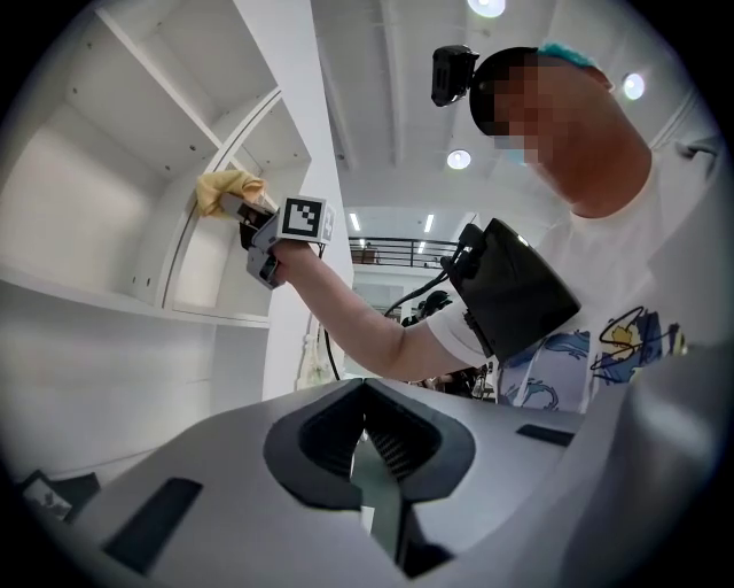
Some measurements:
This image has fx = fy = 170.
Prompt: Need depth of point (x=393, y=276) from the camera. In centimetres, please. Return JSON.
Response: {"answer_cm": 408.3}

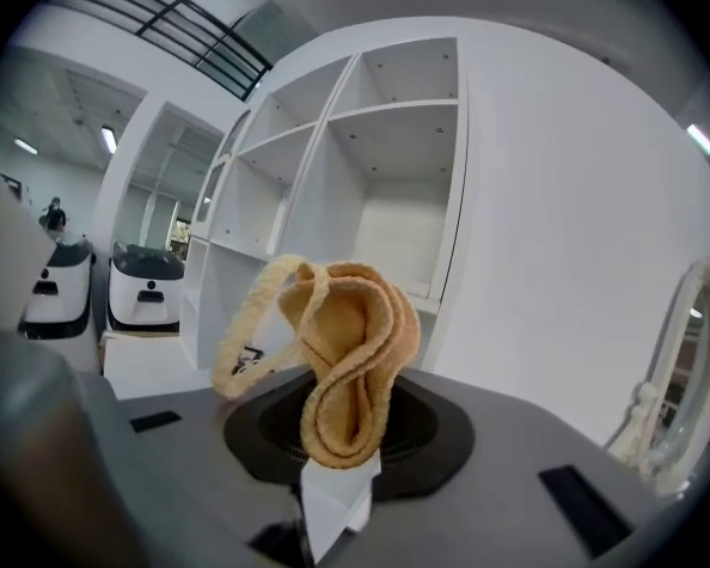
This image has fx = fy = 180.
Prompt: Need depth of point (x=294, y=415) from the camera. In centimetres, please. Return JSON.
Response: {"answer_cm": 7.0}

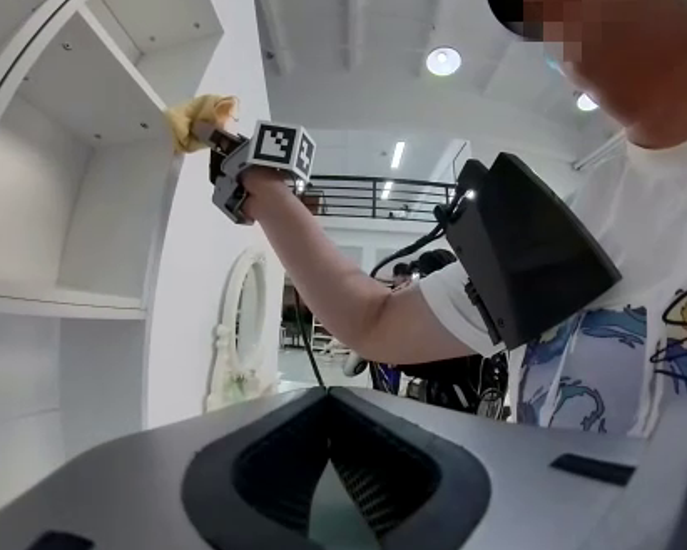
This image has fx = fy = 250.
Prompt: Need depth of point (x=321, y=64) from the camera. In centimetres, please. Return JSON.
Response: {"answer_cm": 379.4}

